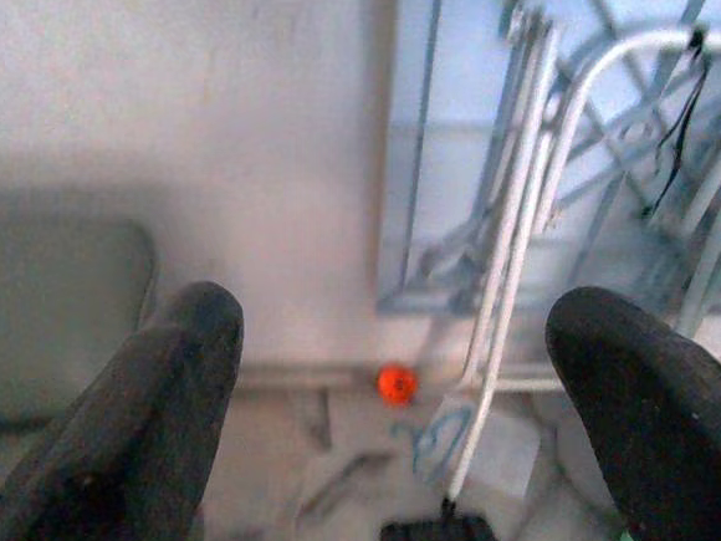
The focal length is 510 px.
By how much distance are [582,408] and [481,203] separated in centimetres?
81.3

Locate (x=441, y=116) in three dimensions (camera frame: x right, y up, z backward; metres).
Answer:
(0.125, 0.237, -0.783)

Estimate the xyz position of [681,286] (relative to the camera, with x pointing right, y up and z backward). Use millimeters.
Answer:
(610, -31, -951)

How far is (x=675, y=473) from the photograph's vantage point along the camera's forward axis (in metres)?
0.065

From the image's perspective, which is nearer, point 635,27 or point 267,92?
point 635,27

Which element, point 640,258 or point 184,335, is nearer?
point 184,335

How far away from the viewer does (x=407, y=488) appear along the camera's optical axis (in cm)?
98.4

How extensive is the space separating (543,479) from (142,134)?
3.298 ft

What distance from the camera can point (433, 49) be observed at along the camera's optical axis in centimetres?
71.8

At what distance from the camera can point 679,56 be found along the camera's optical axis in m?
0.712

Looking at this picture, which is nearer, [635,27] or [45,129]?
[635,27]

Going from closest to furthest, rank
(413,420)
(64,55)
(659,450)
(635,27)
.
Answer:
1. (659,450)
2. (635,27)
3. (64,55)
4. (413,420)

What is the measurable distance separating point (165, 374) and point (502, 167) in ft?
2.628

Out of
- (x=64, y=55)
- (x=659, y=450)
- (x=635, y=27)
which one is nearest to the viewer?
(x=659, y=450)

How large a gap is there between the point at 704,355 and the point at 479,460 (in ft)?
3.431

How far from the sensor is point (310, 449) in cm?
105.2

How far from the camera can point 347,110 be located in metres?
0.872

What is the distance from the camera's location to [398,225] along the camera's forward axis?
900 mm

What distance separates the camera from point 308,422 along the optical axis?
1113mm

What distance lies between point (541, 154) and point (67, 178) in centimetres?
83.4

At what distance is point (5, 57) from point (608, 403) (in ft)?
3.411

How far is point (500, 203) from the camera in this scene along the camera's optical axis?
0.830 m

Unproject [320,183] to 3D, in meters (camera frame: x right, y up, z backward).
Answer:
(-0.076, 0.160, -0.942)
